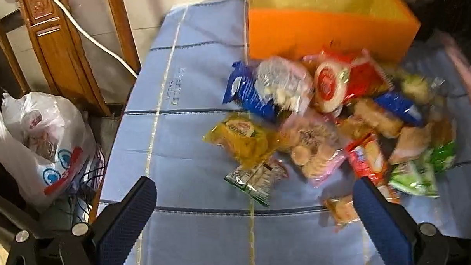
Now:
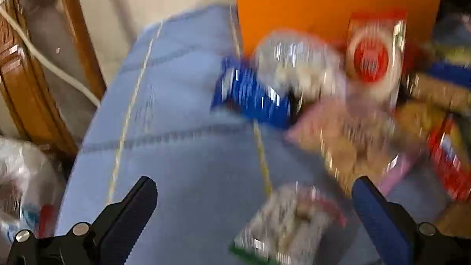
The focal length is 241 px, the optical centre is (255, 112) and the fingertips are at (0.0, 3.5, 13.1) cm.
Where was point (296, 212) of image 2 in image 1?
[264, 164]
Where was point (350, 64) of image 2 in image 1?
[316, 81]
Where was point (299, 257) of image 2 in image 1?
[262, 187]
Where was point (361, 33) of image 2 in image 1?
[324, 64]
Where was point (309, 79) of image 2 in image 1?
[284, 98]
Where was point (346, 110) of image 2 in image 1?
[305, 122]
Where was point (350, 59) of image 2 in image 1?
[316, 78]
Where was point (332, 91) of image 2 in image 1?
[296, 109]
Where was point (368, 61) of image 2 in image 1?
[325, 85]
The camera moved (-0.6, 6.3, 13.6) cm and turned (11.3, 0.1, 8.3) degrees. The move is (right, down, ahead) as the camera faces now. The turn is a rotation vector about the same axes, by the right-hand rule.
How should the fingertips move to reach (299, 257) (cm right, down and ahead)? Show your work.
In image 1: (262, 187)
Lens distortion: too large to triangulate
Depth by eye ≈ 13.8 cm
Right of the camera ≈ 3.0 cm
Down from the camera ≈ 9.7 cm
Offset = (right, down, depth) - fingertips = (3.0, 9.7, 13.8) - (0.0, 3.5, 13.1) = (3.0, 6.2, 0.7) cm
Between the fingers? no
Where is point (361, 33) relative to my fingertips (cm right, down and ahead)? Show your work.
In image 1: (324, 64)
Lens distortion: too large to triangulate
Depth by eye ≈ 21.5 cm
Right of the camera ≈ 10.6 cm
Down from the camera ≈ -7.9 cm
Offset = (right, down, depth) - fingertips = (10.6, -7.9, 21.5) - (0.0, 3.5, 13.1) = (10.6, -11.4, 8.4) cm
Between the fingers? no
